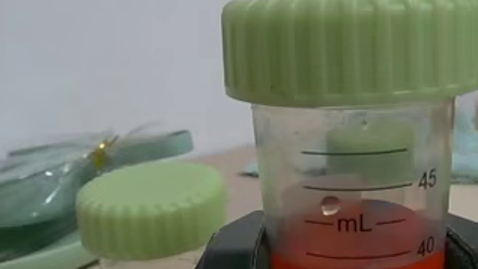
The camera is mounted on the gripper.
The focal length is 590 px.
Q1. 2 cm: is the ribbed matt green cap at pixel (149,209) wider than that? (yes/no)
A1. yes

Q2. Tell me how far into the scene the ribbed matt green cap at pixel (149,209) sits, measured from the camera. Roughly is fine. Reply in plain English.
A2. The ribbed matt green cap at pixel (149,209) is at a depth of 14 cm.

